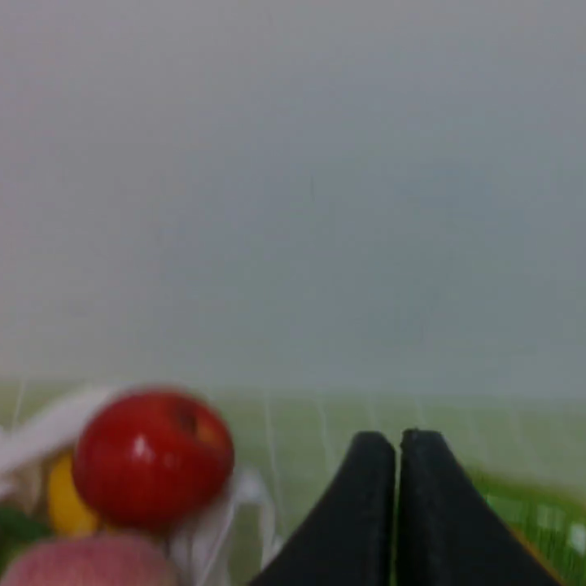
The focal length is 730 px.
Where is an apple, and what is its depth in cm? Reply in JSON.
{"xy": [151, 457], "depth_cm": 35.6}
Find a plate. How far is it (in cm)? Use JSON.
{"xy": [552, 521], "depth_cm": 55.5}
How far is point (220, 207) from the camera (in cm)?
53.8
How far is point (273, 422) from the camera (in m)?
0.636
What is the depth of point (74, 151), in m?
0.497
